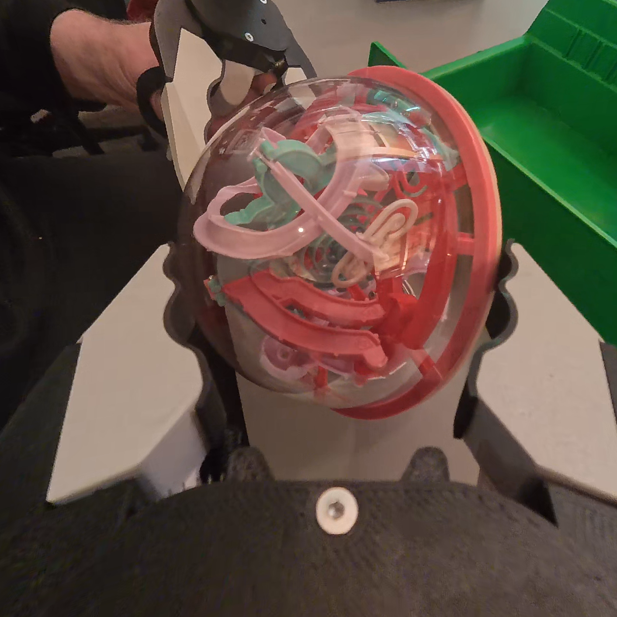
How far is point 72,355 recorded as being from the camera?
8.5 centimetres

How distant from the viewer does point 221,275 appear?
0.441ft

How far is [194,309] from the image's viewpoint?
146 mm

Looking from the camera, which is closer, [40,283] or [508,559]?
[508,559]

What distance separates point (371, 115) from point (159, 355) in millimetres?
107

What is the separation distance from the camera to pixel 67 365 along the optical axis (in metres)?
0.083

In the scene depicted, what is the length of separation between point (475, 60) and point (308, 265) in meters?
0.335

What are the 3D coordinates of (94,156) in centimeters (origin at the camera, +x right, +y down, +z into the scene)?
(-23.3, -17.1, 39.6)

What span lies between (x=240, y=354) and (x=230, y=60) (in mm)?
202

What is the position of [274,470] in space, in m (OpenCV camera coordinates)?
(-0.018, 0.096, 0.231)

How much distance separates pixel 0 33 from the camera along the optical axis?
25.9 cm

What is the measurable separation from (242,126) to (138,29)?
0.185 m

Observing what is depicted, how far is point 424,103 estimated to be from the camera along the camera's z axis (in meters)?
0.122

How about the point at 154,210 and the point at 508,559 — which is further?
the point at 154,210

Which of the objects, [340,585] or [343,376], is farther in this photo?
[343,376]

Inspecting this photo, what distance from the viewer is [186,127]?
184mm

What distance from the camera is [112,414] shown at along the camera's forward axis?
0.239ft

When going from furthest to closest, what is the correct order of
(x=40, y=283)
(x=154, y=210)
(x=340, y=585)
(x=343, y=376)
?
(x=154, y=210)
(x=40, y=283)
(x=343, y=376)
(x=340, y=585)

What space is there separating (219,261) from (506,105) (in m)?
0.386

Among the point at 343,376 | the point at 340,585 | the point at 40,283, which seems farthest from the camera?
the point at 40,283

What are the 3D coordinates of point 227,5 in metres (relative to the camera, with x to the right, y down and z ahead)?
(-0.050, -0.192, 0.207)

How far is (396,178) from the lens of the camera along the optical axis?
0.382 ft

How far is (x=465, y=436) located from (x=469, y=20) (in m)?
0.580
